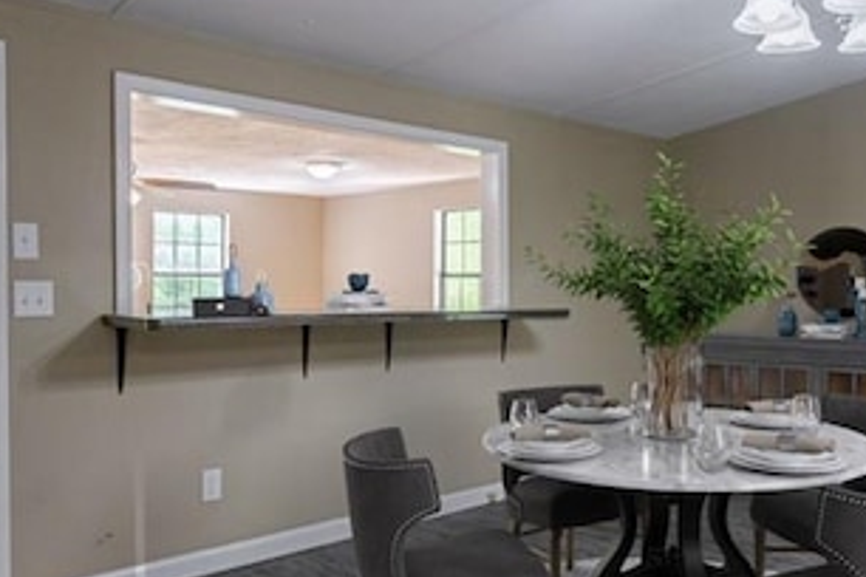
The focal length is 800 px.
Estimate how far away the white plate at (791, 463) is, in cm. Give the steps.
Endpoints: (727, 459), (841, 465)
Real span ~ 30.1 cm
Span in the image = sqrt((841 - 727)**2 + (465 - 459)**2) = 114 px
Distance = focal length * real span / span in the image = 800 * 30.1 / 114 = 211.2 cm
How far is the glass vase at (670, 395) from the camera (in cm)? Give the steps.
Endpoints: (673, 344), (673, 438)
Real span ~ 30.2 cm
Span in the image = 438 - 344 = 94 px
Distance = focal length * real span / span in the image = 800 * 30.2 / 94 = 257.0 cm
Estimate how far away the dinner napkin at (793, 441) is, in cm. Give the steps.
Endpoints: (740, 441), (835, 441)
Real span ~ 27.9 cm
Span in the image = 835 - 740 = 95 px
Distance = focal length * real span / span in the image = 800 * 27.9 / 95 = 234.9 cm
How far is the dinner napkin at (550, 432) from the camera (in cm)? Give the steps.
Endpoints: (509, 432), (589, 432)
Real span ~ 24.1 cm
Span in the image = 589 - 509 = 80 px
Distance = focal length * real span / span in the image = 800 * 24.1 / 80 = 241.0 cm
